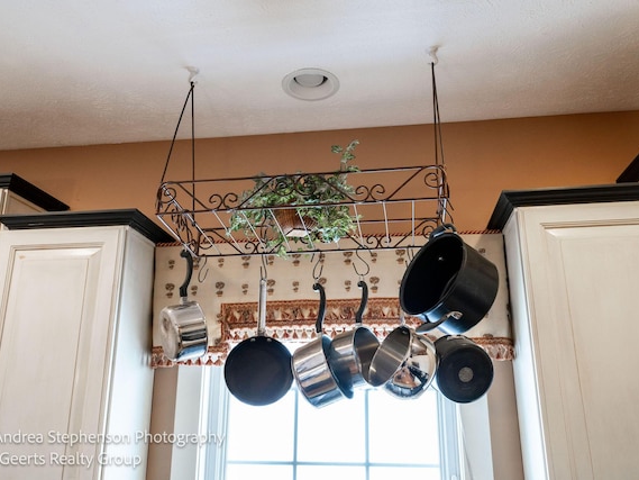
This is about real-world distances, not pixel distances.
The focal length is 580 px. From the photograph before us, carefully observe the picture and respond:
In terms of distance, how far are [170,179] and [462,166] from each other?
1.14 metres

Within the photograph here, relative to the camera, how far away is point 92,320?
182cm

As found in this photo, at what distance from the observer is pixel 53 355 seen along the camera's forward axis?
1797mm

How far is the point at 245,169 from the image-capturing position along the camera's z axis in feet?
7.53

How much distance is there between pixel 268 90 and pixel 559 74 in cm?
98

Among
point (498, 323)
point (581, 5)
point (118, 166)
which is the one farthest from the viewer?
point (118, 166)

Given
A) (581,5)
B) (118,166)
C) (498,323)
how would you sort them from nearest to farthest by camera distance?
(581,5) < (498,323) < (118,166)

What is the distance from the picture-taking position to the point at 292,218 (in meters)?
1.70

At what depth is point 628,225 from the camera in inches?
66.6

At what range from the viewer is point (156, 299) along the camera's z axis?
211cm

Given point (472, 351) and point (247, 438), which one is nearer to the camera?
point (472, 351)

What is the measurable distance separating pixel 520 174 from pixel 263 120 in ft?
3.23

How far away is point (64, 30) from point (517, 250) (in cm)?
152

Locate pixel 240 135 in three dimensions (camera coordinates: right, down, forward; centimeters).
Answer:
(-31, -42, 234)

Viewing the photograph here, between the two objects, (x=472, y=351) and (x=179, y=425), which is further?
(x=179, y=425)

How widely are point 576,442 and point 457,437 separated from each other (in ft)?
1.83

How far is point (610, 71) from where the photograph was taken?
1.92 meters

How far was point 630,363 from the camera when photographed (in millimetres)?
1573

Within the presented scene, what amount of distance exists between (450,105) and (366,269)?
2.22ft

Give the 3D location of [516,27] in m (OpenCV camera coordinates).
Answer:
(0.58, -0.63, 1.72)

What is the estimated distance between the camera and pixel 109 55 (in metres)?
1.86

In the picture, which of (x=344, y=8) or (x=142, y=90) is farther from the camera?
(x=142, y=90)

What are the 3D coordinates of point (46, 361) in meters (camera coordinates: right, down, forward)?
(-0.84, 0.37, 1.79)
